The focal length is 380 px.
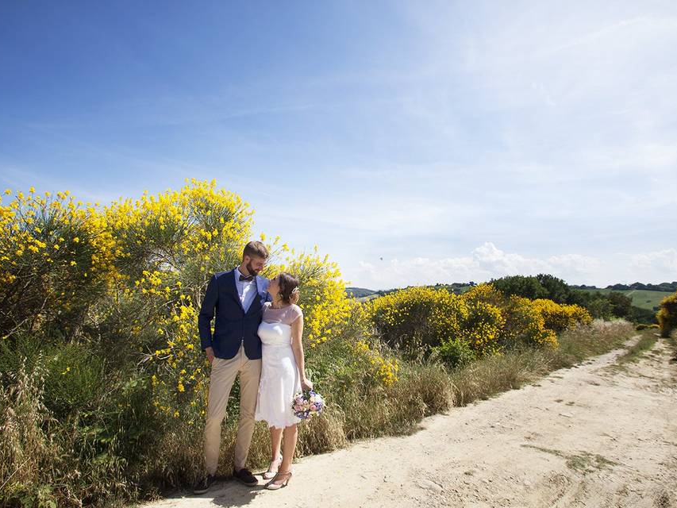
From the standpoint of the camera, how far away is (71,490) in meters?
2.99

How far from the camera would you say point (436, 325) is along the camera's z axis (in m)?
11.4

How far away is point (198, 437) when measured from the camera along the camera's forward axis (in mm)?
3791

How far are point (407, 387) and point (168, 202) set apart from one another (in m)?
4.68

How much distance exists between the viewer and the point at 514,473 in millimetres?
4110

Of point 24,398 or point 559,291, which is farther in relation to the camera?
point 559,291

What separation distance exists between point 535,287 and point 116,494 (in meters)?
23.9

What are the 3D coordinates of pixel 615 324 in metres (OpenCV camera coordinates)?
(18.12, 4.62, 25.39)

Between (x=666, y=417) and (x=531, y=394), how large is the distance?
2.13 m

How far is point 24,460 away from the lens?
2.83m

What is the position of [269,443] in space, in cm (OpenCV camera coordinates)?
(-75, 207, 418)

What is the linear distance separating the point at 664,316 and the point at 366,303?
95.2ft

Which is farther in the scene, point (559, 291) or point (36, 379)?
point (559, 291)

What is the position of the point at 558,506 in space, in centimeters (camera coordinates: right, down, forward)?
(202, 231, 355)

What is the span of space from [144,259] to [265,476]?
3.57 meters

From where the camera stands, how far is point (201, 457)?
3.63 m

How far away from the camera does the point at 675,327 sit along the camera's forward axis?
88.2 ft

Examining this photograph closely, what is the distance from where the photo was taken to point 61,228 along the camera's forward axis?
4805 millimetres

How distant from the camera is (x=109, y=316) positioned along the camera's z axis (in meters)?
5.55

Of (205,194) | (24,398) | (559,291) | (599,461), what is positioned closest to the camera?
(24,398)

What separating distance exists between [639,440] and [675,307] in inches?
1140

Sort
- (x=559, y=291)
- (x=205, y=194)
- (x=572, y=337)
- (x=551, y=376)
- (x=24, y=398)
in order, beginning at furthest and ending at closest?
(x=559, y=291) → (x=572, y=337) → (x=551, y=376) → (x=205, y=194) → (x=24, y=398)
